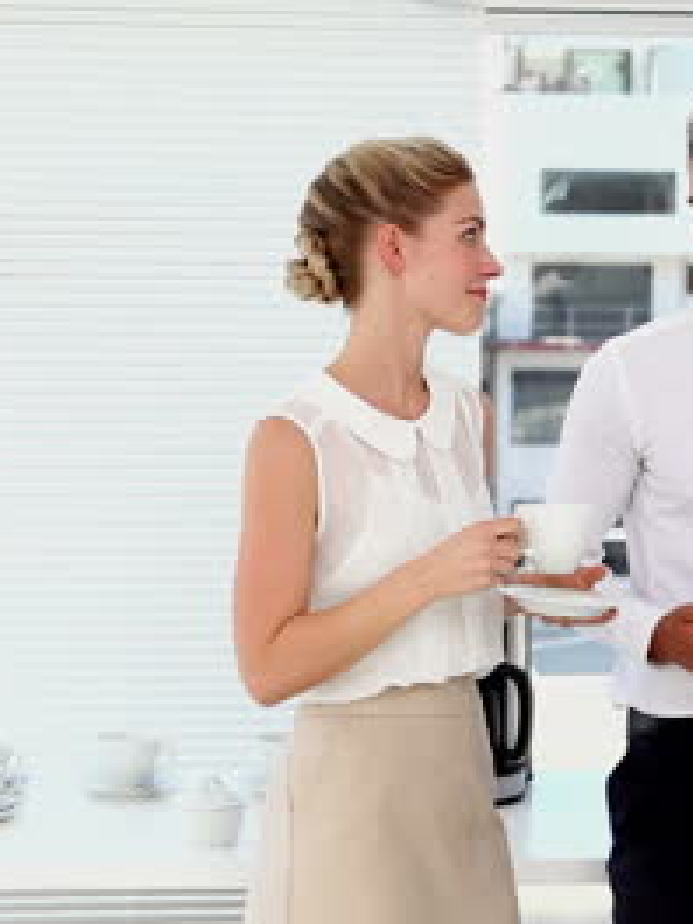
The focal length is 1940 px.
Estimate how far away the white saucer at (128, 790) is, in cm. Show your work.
Endpoints: (87, 791), (169, 790)
Actual size ≈ 13.3 cm
Size in the image = √((169 − 87)² + (791 − 790)²) = 82 px
Distance from the camera = focal length × actual size / size in the image = 1940 × 13.3 / 82 = 314.7 cm
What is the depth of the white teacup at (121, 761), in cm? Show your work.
Endpoints: (93, 765), (158, 765)
Actual size ≈ 10.7 cm
Size in the image = 158 − 93 = 65 px
Distance from the camera = focal length × actual size / size in the image = 1940 × 10.7 / 65 = 319.4 cm
